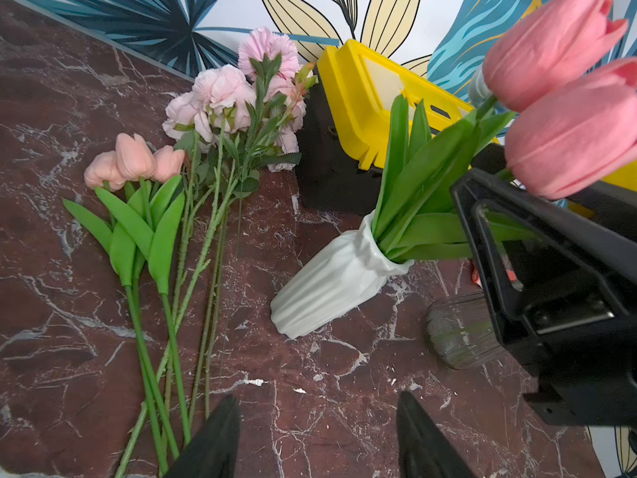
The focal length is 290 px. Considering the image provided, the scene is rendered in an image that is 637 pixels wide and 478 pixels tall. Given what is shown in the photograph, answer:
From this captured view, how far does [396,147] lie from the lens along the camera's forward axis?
208mm

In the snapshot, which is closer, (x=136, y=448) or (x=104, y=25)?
(x=136, y=448)

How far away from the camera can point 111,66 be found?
0.395 metres

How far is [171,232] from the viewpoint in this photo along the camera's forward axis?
297mm

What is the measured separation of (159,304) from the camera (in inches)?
11.74

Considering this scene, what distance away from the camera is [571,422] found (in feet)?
0.405

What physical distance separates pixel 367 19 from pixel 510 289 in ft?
1.490

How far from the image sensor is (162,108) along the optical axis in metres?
0.409

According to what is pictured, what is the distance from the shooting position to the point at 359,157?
35.4 cm

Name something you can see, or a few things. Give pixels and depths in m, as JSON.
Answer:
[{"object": "white ribbed vase", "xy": [333, 281], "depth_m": 0.248}, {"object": "frilly carnation", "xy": [265, 50], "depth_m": 0.361}]

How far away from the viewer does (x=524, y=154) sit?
116 mm

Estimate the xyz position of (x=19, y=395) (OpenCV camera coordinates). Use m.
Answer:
(-0.225, 0.110, 0.219)

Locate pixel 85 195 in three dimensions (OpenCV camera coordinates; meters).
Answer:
(-0.246, -0.043, 0.307)

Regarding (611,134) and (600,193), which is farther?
(600,193)

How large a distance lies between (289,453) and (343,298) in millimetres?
166

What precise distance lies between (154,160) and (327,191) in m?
0.219

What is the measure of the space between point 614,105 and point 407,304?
1.368 feet
